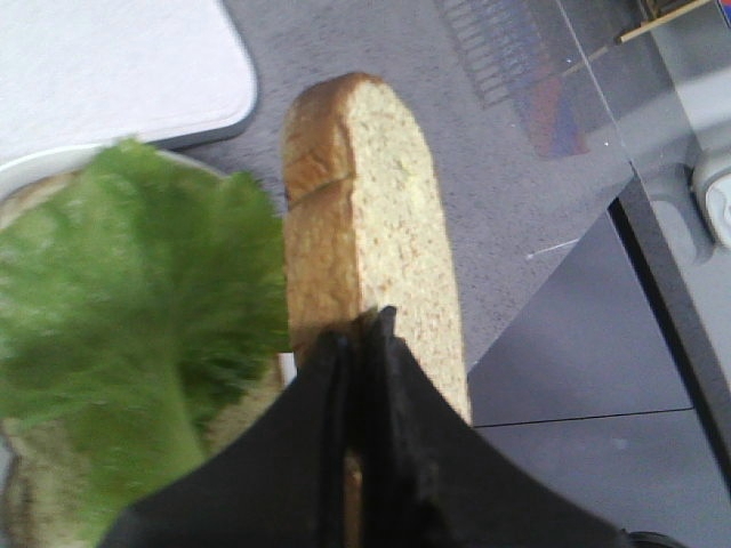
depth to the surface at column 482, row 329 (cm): 42
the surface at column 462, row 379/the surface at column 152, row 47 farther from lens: surface at column 152, row 47
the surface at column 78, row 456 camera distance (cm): 18
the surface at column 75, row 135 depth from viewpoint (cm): 23
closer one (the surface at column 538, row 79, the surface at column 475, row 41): surface at column 475, row 41
